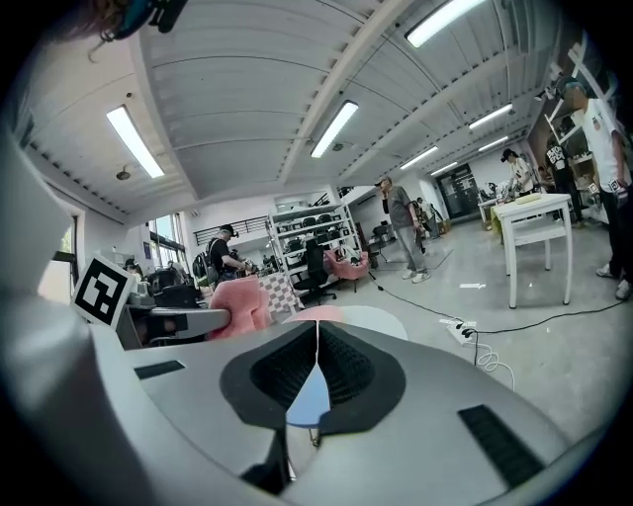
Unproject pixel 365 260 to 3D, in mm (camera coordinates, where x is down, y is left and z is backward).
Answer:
(241, -887, -2745)

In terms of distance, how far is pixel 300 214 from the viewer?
3.43 m

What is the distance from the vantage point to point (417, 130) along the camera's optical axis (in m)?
2.59

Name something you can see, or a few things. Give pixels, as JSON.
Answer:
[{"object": "blue plate", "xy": [309, 399]}]

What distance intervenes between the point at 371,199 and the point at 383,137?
2.75m

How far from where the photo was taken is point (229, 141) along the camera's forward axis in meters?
1.87

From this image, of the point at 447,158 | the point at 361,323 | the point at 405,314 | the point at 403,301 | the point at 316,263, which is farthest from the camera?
the point at 447,158

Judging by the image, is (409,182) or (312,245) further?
(409,182)

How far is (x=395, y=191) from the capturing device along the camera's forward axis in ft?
6.64

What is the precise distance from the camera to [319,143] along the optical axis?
215.9 centimetres

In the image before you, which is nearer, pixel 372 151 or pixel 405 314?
pixel 405 314

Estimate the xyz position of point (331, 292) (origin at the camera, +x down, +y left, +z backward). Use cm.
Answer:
(90.1, -27.0, -295.1)

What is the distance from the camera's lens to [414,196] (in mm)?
4862

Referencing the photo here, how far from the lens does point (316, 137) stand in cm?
241.9

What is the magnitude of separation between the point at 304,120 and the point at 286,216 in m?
1.93

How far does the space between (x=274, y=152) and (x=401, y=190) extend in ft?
7.71

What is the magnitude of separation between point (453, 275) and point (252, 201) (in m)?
8.57

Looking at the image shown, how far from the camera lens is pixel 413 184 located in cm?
476.4
